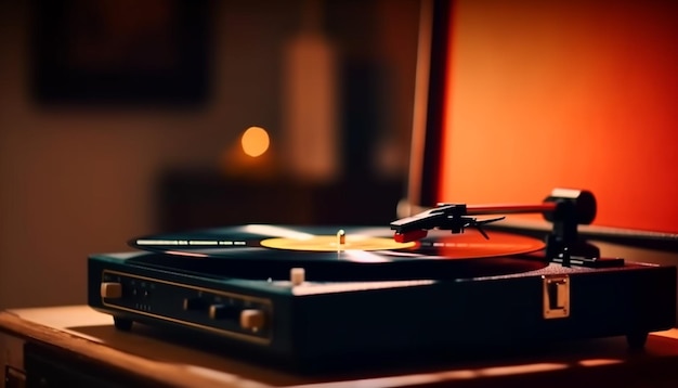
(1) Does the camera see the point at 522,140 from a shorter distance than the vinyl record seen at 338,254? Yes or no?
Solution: no
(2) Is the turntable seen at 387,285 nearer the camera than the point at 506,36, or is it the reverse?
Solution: the turntable seen at 387,285
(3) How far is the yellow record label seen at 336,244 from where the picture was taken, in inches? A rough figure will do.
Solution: The depth is 52 in.
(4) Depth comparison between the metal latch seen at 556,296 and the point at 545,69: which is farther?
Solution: The point at 545,69, I'd say.
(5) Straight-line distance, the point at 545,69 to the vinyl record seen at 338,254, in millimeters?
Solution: approx 392 mm
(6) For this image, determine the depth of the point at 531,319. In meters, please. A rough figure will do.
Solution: About 1.19 m.
